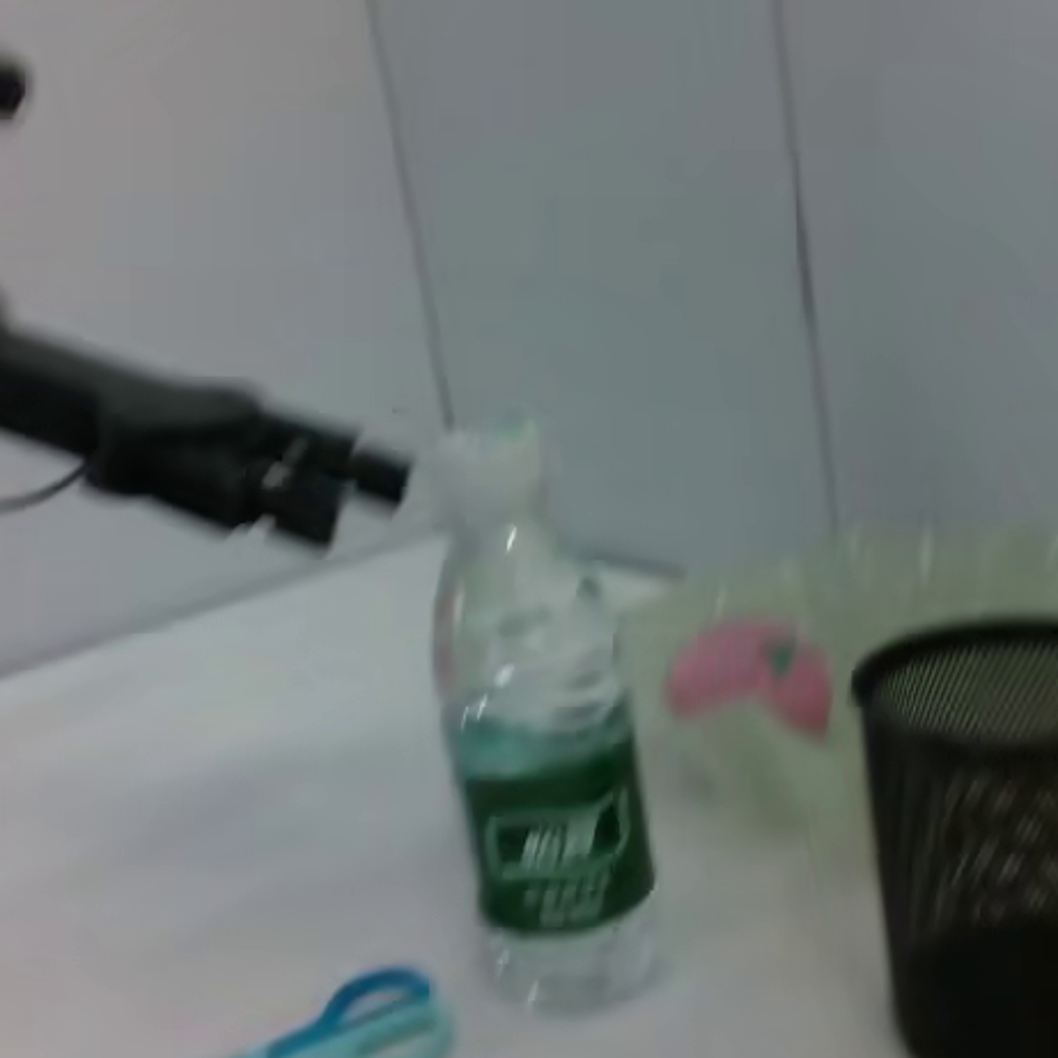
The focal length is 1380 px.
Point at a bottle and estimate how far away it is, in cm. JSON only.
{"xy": [535, 712], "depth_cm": 41.3}
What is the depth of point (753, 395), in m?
0.733
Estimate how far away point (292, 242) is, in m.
0.942
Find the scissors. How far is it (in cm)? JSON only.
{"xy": [384, 1027], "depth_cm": 43.5}
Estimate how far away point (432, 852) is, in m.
0.556
